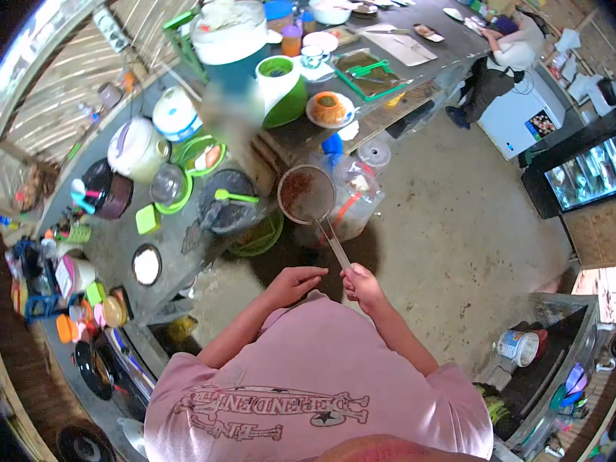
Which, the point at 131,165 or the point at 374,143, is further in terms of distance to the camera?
the point at 374,143

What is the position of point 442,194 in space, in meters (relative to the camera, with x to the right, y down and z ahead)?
(1.093, -0.311, 1.697)

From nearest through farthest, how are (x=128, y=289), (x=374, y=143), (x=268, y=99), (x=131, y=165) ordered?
(x=268, y=99), (x=131, y=165), (x=128, y=289), (x=374, y=143)

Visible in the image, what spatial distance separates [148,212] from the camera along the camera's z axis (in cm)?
88.6

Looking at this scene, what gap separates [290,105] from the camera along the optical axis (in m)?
0.634

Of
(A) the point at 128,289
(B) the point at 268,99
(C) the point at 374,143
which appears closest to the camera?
(B) the point at 268,99

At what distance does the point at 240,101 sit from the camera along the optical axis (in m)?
0.743

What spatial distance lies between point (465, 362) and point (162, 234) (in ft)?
7.740

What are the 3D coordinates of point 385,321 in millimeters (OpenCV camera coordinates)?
(176, 205, 489)

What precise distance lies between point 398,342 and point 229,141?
3.272ft

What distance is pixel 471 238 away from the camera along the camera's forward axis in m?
1.668

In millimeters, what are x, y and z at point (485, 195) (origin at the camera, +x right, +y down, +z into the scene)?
(1650, -353, 1738)

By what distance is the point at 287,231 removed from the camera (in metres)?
1.562

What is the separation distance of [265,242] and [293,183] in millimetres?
777

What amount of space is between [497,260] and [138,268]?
262.6 centimetres

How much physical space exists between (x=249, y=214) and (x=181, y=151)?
460 mm

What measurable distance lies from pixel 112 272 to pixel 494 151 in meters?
3.223

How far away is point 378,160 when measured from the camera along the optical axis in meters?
1.429

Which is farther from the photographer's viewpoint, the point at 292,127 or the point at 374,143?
the point at 374,143

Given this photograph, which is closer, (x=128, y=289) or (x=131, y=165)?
(x=131, y=165)

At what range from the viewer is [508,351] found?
4.244 feet

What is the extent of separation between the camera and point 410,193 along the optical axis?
5.496ft

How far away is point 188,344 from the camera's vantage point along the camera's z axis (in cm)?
138.5
